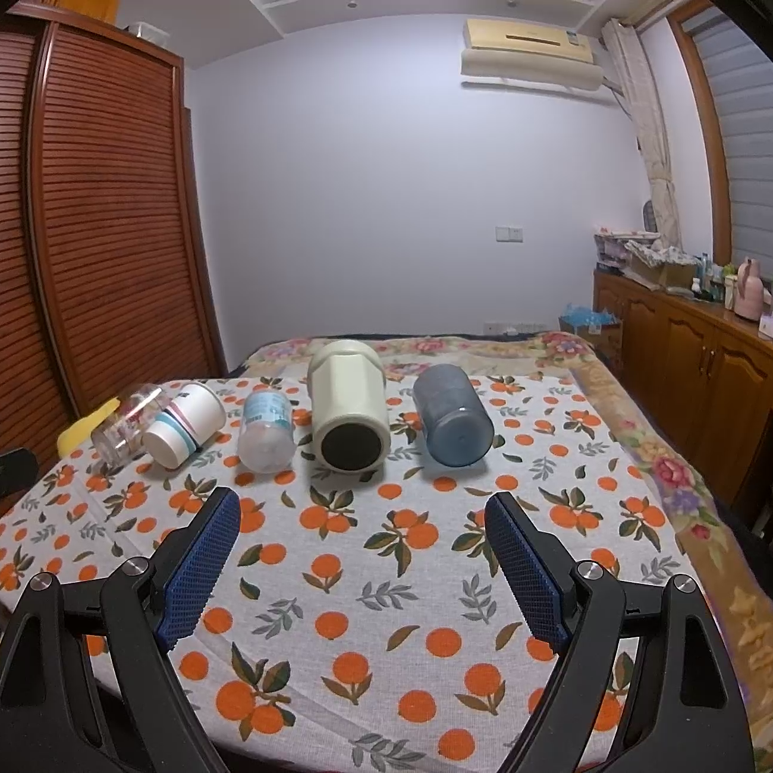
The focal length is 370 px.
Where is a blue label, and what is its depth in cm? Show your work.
Pixel: (271, 406)
Endpoints: (244, 406), (291, 411)
Span in the image = sqrt((291 - 244)^2 + (411 - 406)^2) = 47 px
True span ≈ 4.9 cm
Depth = focal length * true span / span in the image = 370 * 4.9 / 47 = 38.6 cm
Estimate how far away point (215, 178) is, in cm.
198.6
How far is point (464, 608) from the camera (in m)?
0.195
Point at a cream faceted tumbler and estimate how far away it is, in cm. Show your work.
Pixel: (347, 377)
Endpoints: (312, 409), (385, 403)
Span in the image = sqrt((385 - 312)^2 + (409 - 403)^2) = 73 px
True span ≈ 6.6 cm
Depth = focal length * true span / span in the image = 370 * 6.6 / 73 = 33.5 cm
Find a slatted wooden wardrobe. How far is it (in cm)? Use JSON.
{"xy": [90, 272], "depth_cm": 76.0}
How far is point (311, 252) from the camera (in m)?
2.157
